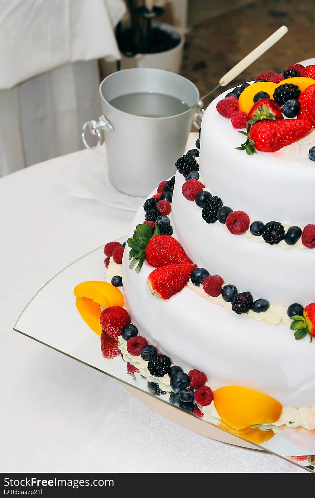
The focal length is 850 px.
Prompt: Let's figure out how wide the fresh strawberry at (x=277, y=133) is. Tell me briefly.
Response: In reality, the fresh strawberry at (x=277, y=133) is 30 millimetres wide.

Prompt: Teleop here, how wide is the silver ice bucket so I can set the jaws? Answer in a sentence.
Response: The real-world width of the silver ice bucket is close to 189 millimetres.

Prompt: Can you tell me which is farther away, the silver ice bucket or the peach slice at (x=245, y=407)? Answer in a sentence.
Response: Of the two, the silver ice bucket and the peach slice at (x=245, y=407), the farther is the silver ice bucket.

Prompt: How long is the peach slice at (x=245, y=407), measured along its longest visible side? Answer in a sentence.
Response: From one end to the other, the peach slice at (x=245, y=407) is roughly 75 millimetres.

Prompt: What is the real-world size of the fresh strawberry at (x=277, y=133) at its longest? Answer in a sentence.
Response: Tip to tip, the fresh strawberry at (x=277, y=133) measures about 76 millimetres.

